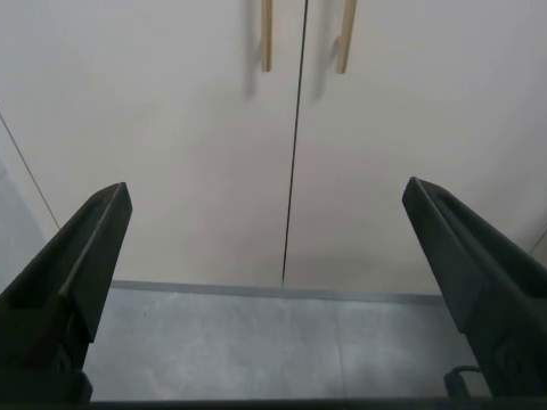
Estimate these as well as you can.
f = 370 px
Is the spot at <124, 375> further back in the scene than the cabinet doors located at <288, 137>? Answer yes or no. Yes
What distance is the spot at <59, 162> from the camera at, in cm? Approximately 54.5 cm
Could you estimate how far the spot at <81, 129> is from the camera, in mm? Approximately 504 mm
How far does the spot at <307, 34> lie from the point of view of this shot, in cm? Approximately 42.1 cm
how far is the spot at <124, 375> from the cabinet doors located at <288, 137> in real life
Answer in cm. Approximately 60.9 cm
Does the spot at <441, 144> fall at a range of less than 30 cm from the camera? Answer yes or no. No
